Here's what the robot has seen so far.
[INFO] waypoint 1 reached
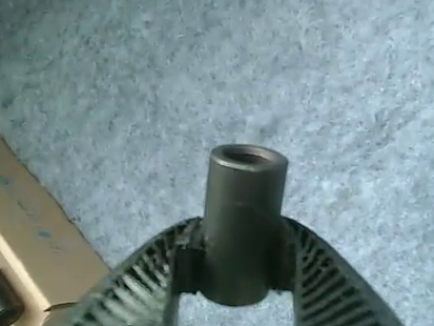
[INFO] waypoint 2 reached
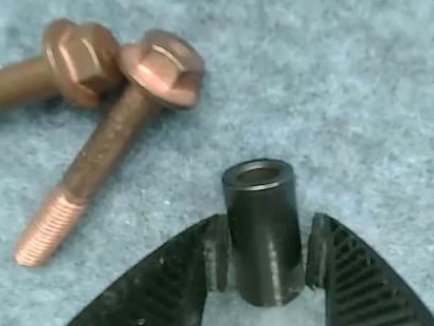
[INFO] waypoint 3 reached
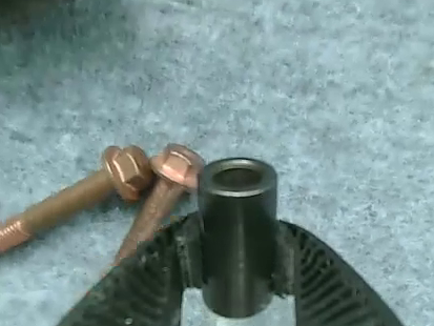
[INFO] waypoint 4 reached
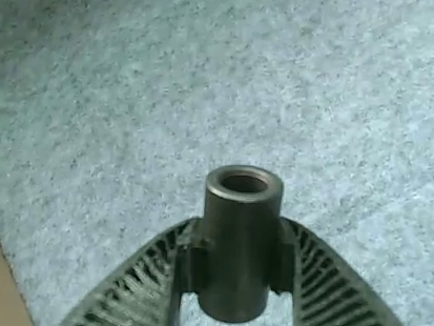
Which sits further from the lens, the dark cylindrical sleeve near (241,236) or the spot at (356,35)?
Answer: The spot at (356,35)
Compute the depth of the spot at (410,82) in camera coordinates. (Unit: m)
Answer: Roughly 0.198 m
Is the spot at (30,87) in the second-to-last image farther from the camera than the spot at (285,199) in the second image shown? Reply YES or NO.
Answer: YES
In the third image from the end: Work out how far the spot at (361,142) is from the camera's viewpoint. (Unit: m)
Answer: Roughly 0.116 m
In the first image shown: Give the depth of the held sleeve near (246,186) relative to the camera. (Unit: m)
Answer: Roughly 0.102 m
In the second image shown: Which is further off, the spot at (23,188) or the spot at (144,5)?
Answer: The spot at (23,188)
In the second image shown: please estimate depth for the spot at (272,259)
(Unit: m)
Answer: Roughly 0.109 m
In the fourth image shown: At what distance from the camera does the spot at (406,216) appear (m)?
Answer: Roughly 0.177 m
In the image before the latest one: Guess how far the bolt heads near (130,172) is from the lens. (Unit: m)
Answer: Roughly 0.160 m
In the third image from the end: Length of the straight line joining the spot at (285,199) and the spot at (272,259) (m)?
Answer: Roughly 0.015 m
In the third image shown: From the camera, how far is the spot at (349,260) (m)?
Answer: Roughly 0.168 m
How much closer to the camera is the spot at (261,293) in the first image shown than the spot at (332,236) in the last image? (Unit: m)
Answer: 0.072 m
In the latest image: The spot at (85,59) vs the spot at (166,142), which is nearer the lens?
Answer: The spot at (166,142)
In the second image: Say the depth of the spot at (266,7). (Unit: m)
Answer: Roughly 0.106 m
